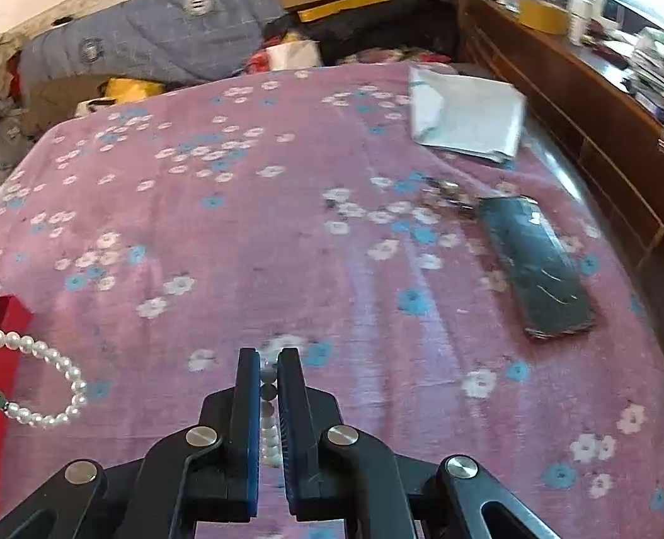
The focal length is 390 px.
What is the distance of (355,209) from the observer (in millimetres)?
388

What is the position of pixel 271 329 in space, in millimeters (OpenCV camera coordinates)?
(-48, 49, 307)

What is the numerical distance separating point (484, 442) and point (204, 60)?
1.63m

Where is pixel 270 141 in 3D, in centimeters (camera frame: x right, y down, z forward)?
(-7.7, -16.8, 48.4)

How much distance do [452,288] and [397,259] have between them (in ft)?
0.19

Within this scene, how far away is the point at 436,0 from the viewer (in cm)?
108.5

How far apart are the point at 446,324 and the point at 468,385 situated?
54 millimetres

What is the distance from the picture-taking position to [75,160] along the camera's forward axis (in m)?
0.52

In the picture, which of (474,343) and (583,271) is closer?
(474,343)

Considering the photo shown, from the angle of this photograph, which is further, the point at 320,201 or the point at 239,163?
the point at 239,163

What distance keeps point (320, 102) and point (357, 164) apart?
0.552 feet

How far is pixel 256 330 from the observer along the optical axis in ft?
1.01

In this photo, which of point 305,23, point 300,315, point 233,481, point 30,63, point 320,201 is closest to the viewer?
point 233,481

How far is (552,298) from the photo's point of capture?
29.8cm

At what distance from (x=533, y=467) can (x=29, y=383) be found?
0.43m

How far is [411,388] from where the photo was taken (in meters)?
0.27

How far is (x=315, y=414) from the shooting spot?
0.09 m

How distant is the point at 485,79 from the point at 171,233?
52.9 centimetres

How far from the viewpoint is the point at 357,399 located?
26.6 centimetres

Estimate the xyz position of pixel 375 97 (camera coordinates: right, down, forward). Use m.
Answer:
(0.073, -0.253, 0.536)

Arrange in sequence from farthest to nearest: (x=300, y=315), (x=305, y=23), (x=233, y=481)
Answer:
(x=305, y=23) > (x=300, y=315) > (x=233, y=481)

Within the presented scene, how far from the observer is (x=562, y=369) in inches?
10.44

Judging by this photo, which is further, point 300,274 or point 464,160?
point 464,160
